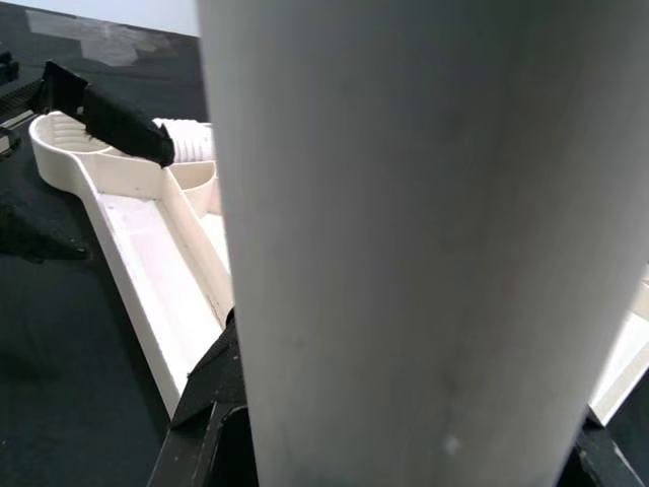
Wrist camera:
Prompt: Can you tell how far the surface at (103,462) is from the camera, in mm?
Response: 175

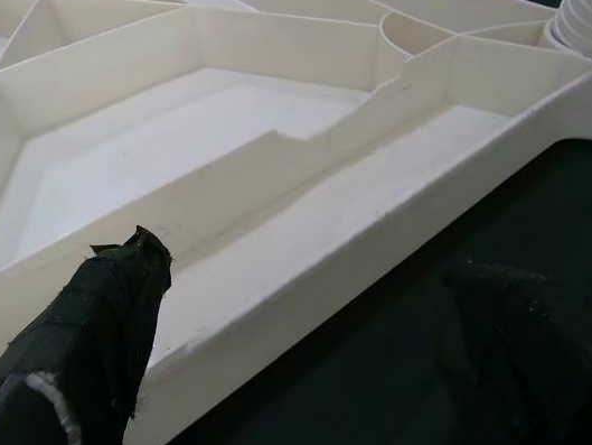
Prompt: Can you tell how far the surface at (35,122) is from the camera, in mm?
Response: 203

